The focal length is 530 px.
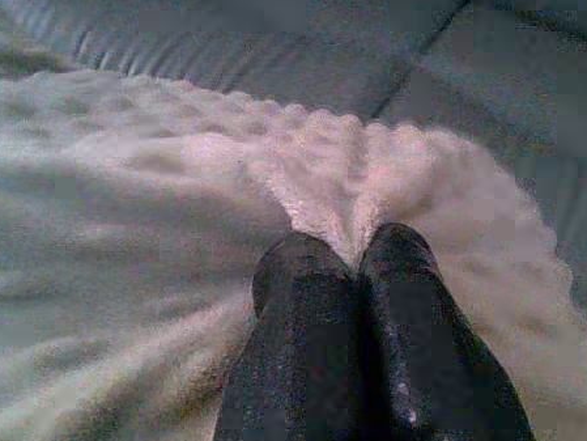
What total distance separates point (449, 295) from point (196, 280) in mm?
52

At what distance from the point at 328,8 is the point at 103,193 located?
2.268 ft

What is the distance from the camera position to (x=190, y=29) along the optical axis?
622 millimetres

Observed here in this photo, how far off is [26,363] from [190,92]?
0.412ft

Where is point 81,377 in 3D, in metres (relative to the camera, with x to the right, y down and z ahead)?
(-0.034, 0.025, 0.087)

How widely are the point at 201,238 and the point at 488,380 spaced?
6.3 centimetres

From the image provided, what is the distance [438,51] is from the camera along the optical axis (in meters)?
0.698

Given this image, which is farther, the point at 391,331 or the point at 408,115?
the point at 408,115

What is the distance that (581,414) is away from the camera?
0.315 feet

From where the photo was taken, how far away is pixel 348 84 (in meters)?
0.595

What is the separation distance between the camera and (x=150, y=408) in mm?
85

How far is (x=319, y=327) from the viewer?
6.5 cm

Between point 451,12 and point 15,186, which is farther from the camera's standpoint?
point 451,12

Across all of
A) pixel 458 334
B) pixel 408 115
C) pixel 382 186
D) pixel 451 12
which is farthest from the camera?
pixel 451 12

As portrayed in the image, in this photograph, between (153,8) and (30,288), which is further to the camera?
(153,8)

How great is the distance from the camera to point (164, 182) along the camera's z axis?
4.29 inches

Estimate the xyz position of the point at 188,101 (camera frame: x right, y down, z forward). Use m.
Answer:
(-0.036, -0.041, 0.182)

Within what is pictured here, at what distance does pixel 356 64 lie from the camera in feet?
2.062

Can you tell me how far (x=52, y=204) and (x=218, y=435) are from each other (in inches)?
2.53

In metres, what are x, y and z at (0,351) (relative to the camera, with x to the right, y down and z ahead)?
(-0.049, 0.022, 0.090)

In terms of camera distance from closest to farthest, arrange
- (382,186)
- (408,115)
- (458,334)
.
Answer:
1. (458,334)
2. (382,186)
3. (408,115)

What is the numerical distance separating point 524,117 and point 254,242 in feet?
1.948

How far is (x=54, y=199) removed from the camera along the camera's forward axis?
4.14 inches
